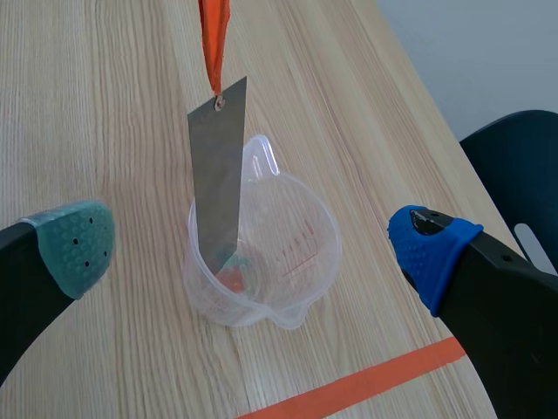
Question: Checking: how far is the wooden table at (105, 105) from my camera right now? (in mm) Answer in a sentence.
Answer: From the viewpoint of this photo, the wooden table at (105, 105) is 294 millimetres away.

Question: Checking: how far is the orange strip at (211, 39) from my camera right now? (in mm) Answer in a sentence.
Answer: From the viewpoint of this photo, the orange strip at (211, 39) is 128 millimetres away.

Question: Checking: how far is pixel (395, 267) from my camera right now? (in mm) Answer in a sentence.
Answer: From the viewpoint of this photo, pixel (395, 267) is 338 millimetres away.

